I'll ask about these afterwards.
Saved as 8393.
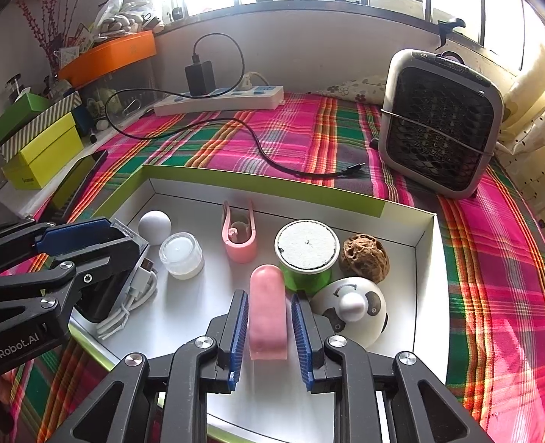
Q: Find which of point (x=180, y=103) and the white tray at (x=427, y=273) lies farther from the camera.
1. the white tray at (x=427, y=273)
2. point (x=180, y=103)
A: 2
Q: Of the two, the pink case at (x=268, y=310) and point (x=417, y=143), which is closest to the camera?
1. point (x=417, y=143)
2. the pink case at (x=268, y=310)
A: 2
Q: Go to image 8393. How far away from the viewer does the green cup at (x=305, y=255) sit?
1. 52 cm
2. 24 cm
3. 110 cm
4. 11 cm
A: 4
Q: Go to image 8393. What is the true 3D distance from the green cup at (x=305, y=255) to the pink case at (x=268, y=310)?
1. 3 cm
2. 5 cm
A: 1
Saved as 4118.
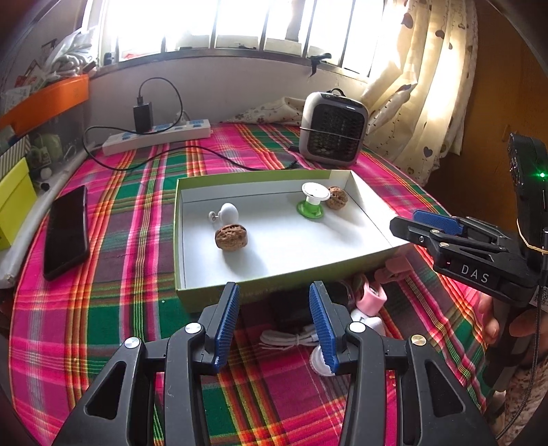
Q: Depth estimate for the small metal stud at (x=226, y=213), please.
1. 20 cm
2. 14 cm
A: 1
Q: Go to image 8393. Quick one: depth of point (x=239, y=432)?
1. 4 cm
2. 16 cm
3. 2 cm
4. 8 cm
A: 4
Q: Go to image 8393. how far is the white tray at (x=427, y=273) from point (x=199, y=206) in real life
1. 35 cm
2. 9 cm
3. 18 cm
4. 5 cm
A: 3
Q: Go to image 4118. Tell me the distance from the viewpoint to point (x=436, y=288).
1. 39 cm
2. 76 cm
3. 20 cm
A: 3
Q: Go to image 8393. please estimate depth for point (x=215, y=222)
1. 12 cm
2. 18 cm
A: 2
